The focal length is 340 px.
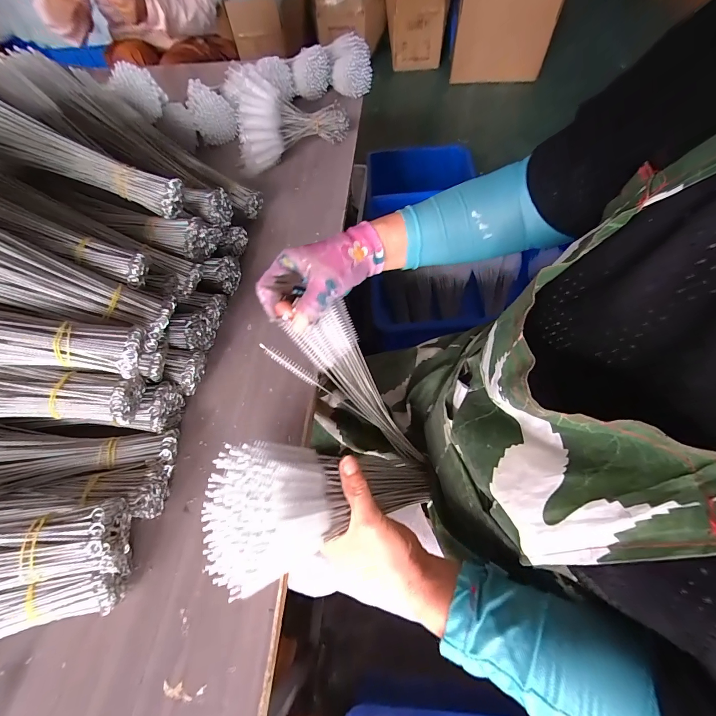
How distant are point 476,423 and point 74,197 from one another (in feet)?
1.753

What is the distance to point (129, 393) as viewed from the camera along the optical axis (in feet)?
1.031

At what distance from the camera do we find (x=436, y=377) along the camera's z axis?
44.8 centimetres

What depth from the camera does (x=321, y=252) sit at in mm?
325

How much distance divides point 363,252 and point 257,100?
1.346 ft

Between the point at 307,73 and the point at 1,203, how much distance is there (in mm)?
672

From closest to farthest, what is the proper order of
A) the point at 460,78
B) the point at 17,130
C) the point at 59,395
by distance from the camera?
the point at 59,395 < the point at 17,130 < the point at 460,78

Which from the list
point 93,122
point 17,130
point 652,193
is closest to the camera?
point 652,193

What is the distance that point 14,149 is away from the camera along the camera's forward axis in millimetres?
345

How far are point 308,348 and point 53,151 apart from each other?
0.353 meters

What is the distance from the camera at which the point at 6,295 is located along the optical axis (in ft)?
0.871

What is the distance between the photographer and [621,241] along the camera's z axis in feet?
0.664

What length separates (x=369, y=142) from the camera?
5.745ft

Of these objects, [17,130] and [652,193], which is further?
[17,130]

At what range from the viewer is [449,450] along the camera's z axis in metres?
0.370

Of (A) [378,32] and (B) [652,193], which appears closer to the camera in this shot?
(B) [652,193]

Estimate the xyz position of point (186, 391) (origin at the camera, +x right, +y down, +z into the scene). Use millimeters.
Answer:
(-194, 38, 378)

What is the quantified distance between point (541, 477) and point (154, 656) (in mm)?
331

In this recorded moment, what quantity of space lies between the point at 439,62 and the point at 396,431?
2.441m

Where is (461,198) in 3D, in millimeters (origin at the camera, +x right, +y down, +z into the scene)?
(108, -168, 359)

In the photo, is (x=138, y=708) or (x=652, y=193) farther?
(x=138, y=708)

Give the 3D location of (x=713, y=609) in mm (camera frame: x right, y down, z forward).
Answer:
(149, 105, 153)

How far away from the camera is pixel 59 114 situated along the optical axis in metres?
0.395
